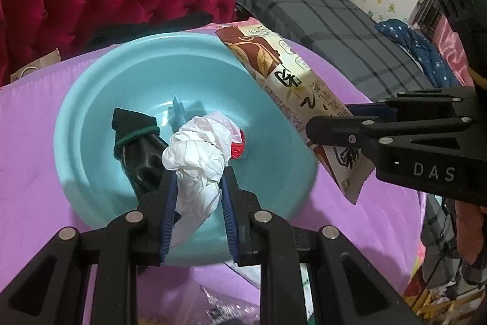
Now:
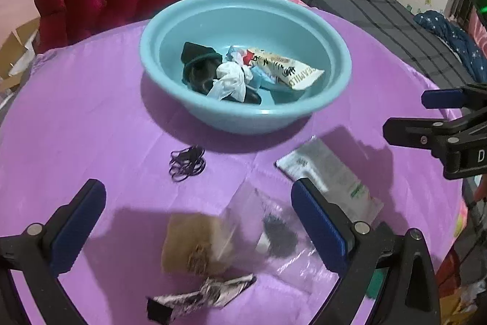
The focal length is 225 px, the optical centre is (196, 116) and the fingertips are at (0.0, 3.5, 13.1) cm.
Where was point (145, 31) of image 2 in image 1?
[65, 101]
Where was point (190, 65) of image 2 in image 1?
[120, 145]
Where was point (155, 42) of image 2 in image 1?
[76, 118]
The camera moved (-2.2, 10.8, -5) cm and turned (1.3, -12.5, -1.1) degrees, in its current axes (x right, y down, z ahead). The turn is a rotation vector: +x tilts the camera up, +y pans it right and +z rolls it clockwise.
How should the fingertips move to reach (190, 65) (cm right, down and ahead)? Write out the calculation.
Match in image 1: (120, 145)
Lens distortion: small
Without the rotation = (120, 145) rotated by (-1.3, 12.5, 1.1) degrees = (171, 148)
Shift in y = 148 - 65 = 83 px
Pixels from centre = 148 - 116 = 32 px
Depth = (focal length * move down - pixels from centre * move ahead) / shift = (225 * 10.8 - 32 * (-5)) / 83 = (2430 - (-160)) / 83 = 2590 / 83 = 31.2 cm
Right of the camera = (x - centre x) * depth / focal length = (190 - 196) * 31.2 / 225 = -0.8 cm
Down from the camera = (y - centre y) * depth / focal length = (65 - 116) * 31.2 / 225 = -7.1 cm
From the fingertips = (right, down, depth) - fingertips = (-0.8, -7.1, 31.2) - (0.0, 3.5, 13.1) = (-0.8, -10.6, 18.1) cm
Between the fingers? no
